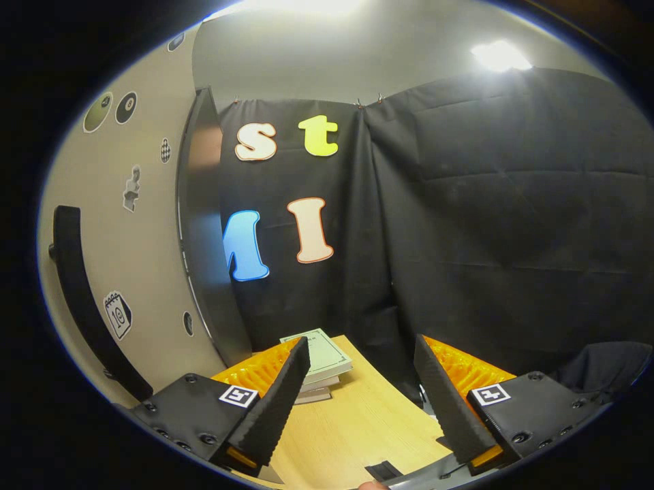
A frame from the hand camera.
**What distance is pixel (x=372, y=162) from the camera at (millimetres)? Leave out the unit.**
889

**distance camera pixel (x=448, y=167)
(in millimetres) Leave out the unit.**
616

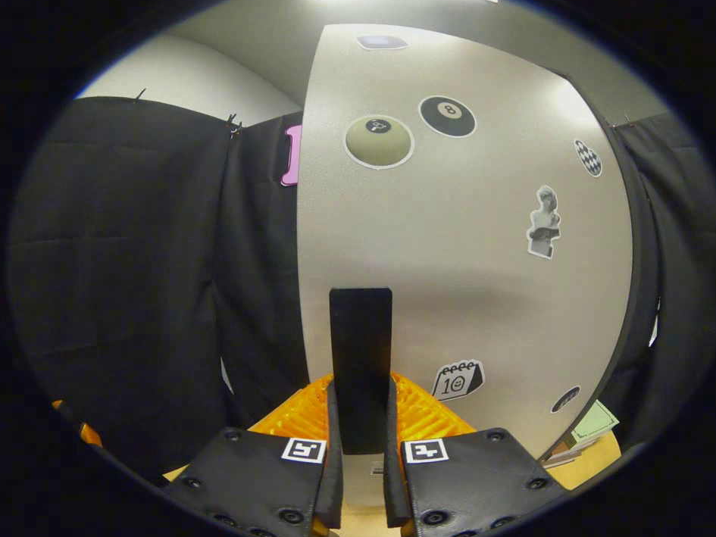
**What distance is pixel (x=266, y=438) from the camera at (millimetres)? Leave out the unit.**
60

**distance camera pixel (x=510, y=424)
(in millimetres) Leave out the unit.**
142

